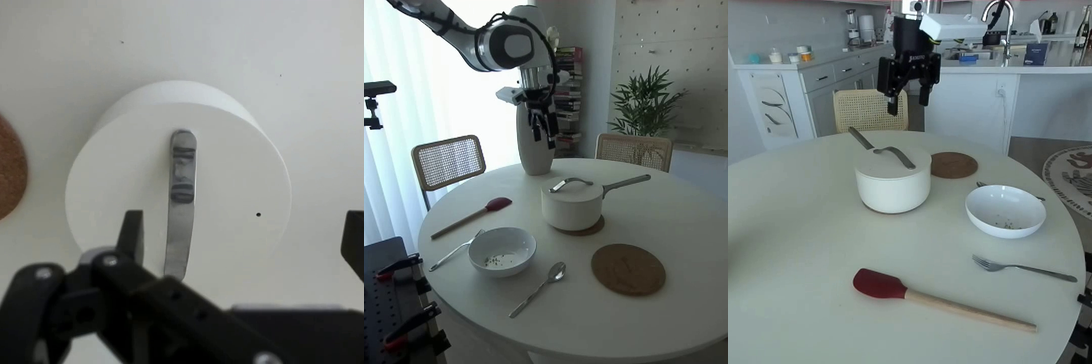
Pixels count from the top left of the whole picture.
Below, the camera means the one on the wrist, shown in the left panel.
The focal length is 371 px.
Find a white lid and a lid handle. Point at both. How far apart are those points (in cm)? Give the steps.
White lid: pixel (231, 172), depth ≈ 31.9 cm
Lid handle: pixel (181, 210), depth ≈ 30.1 cm
Difference across the image ≈ 5.4 cm
Depth difference = 31.9 − 30.1 = 1.8 cm
Straight-line distance = √(difference across the image² + depth difference²) = √(5.4² + 1.8²) = 5.7 cm
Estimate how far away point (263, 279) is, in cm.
54.9
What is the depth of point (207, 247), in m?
0.355
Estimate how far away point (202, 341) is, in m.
0.076
